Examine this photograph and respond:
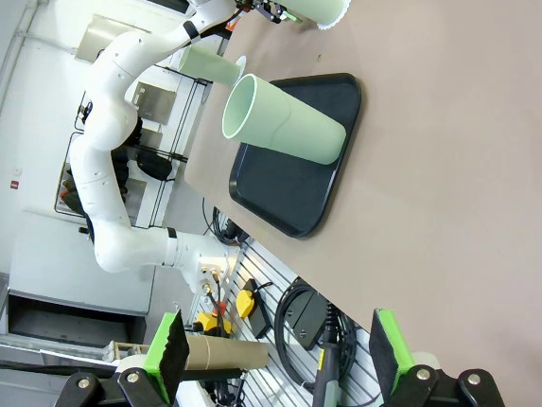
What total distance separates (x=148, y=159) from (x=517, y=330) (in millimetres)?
4109

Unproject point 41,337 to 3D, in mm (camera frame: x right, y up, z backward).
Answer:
(-3396, -1921, -3977)

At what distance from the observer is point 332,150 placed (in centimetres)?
46.8

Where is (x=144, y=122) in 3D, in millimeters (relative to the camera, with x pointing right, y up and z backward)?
(-1537, 998, -3919)

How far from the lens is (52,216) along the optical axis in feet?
12.297

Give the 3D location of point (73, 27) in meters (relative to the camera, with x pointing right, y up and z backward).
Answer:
(-2.403, 2.189, -3.334)

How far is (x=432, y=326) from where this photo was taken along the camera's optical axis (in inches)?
11.79

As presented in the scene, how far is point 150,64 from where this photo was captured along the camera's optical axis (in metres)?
0.744

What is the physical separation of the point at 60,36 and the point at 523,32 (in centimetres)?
456.2

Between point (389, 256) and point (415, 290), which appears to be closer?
point (415, 290)

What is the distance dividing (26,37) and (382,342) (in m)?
4.752

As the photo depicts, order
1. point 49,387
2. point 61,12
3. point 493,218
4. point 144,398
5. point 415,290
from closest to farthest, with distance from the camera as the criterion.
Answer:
point 144,398, point 493,218, point 415,290, point 49,387, point 61,12

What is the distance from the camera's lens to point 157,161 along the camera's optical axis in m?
3.959

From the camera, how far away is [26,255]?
3691mm

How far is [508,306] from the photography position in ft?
0.788

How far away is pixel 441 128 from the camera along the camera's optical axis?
1.126 ft

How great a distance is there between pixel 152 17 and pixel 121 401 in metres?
4.592

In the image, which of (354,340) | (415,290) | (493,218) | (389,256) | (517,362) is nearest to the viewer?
(517,362)

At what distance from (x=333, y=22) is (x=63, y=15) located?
14.018 ft

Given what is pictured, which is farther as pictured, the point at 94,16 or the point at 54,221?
the point at 54,221

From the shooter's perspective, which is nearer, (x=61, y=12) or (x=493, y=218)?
(x=493, y=218)

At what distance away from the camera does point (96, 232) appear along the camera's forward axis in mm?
829

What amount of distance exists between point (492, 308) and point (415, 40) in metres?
0.340
